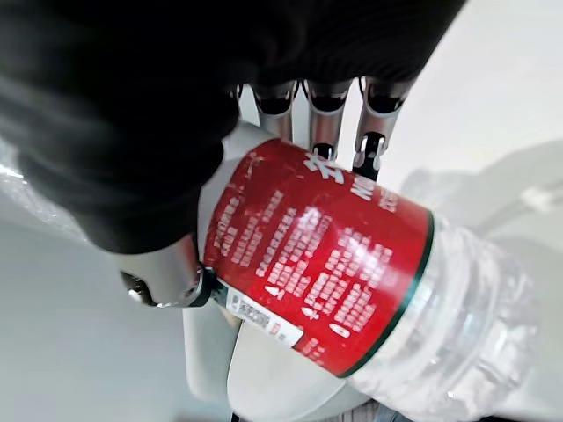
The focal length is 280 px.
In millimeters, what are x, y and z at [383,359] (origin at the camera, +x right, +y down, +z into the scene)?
(38, 46, 92)

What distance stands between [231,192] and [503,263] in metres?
0.096

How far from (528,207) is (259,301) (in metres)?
0.234

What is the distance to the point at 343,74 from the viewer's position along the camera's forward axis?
0.067m

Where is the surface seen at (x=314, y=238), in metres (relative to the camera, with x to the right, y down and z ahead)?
(0.014, 0.005, 0.086)

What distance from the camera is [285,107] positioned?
10.7 centimetres

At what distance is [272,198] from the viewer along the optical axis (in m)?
0.089

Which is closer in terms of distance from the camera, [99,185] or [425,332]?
[99,185]

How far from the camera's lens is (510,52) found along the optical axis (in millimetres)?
248

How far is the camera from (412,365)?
0.091 meters

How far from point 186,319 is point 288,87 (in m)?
1.068

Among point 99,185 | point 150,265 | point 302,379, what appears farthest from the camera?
point 302,379

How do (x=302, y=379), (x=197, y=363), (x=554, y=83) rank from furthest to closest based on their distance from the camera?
(x=197, y=363) > (x=302, y=379) > (x=554, y=83)

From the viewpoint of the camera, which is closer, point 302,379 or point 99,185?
point 99,185

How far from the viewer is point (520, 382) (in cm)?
9.3

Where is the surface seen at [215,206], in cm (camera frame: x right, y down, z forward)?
(-1.7, -0.5, 8.8)

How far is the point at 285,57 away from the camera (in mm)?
54

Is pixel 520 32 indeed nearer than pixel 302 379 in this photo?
Yes

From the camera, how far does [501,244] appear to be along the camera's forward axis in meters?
0.218

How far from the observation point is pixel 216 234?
90 millimetres

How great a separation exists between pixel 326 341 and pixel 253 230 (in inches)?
1.78

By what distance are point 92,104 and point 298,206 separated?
2.37 inches

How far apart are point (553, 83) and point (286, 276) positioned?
282 mm
